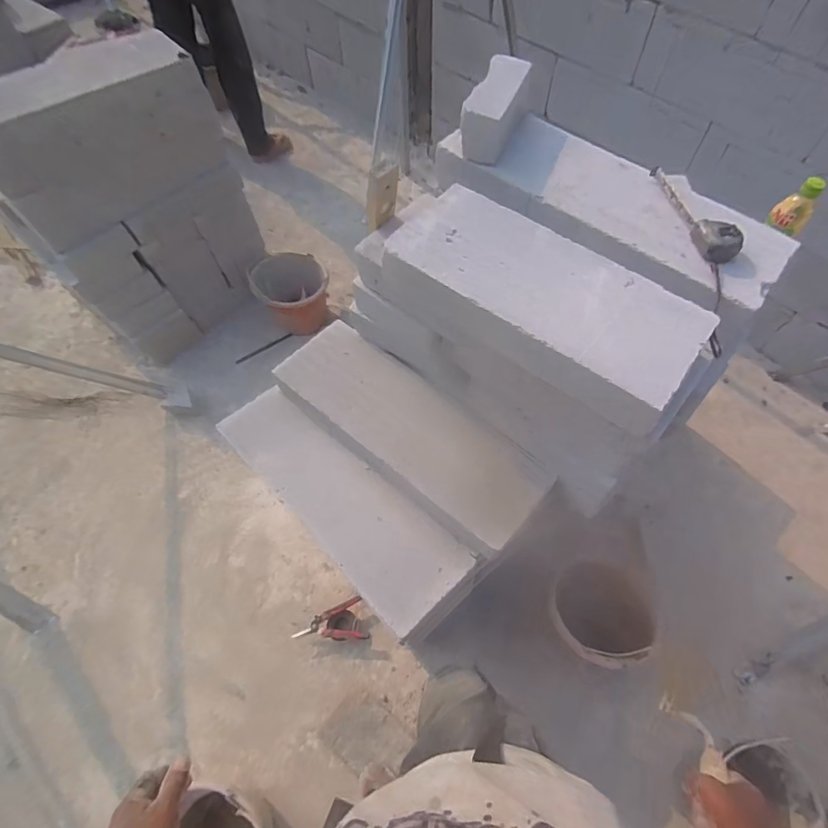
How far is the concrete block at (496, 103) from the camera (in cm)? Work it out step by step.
Edges: (522, 59), (464, 159)
Real size ≈ 20.0 cm
Size in the image = √((522 − 464)² + (159 − 59)²) = 116 px
Focal length ≈ 430 px
Depth = focal length × real size ÷ size in the image = 430 × 20.0 ÷ 116 = 74.1 cm
